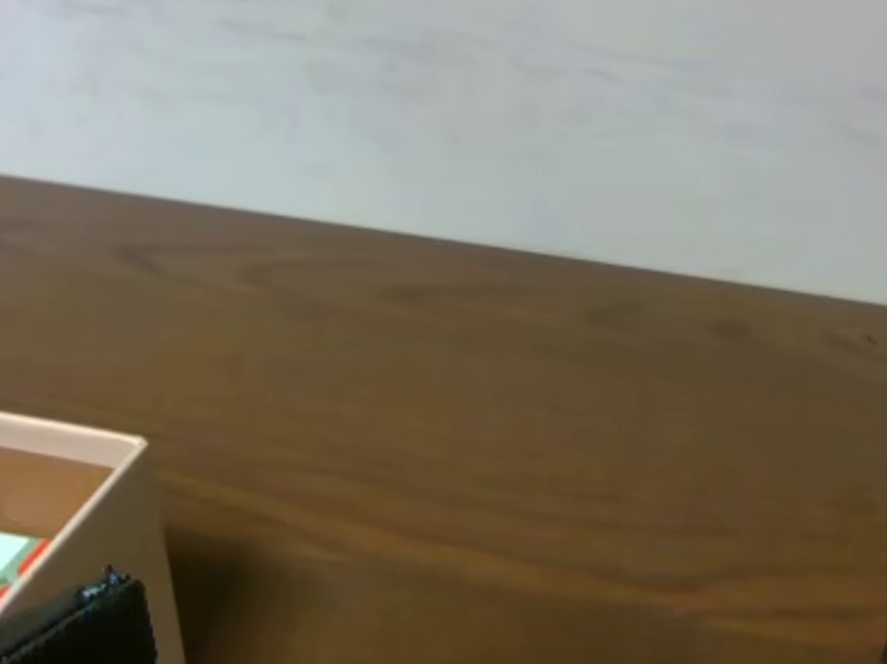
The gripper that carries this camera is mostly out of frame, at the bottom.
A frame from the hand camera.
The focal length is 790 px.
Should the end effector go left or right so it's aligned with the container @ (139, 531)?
I'm going with left.
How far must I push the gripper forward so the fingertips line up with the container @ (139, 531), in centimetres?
The container @ (139, 531) is 11.2 centimetres ahead.
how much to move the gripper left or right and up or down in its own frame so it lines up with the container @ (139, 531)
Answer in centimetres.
Shift 10.8 centimetres left and 6.8 centimetres down.
